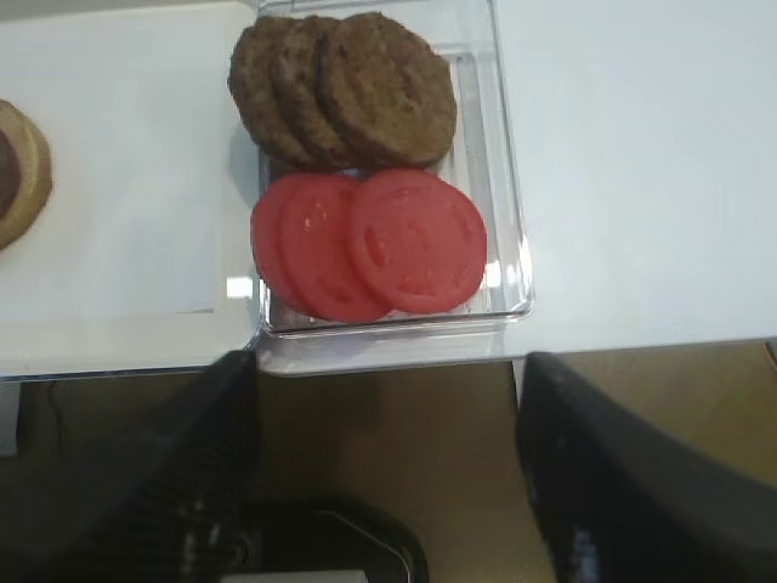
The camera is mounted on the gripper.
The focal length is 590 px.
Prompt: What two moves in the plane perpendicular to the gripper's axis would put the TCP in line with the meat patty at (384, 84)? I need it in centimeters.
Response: 0.2 to the left, 4.5 up

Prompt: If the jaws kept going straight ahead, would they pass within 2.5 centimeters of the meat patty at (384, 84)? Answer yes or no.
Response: no

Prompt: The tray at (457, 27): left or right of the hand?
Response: right

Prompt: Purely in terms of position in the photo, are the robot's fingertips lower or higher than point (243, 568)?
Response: higher

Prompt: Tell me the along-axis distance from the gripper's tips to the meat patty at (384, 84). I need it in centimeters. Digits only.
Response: 22.7

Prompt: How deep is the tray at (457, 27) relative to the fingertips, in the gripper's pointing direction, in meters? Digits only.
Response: 0.307

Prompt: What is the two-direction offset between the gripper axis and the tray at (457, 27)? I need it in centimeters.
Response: 4.4 to the right, 7.4 up

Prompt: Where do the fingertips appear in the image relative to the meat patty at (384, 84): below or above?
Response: below

